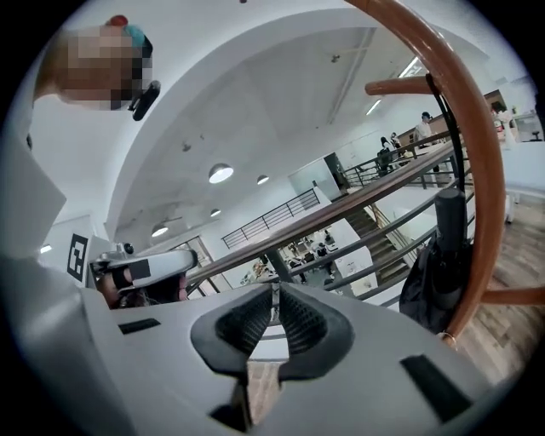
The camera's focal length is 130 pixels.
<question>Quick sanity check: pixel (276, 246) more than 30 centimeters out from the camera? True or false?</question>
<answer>True</answer>
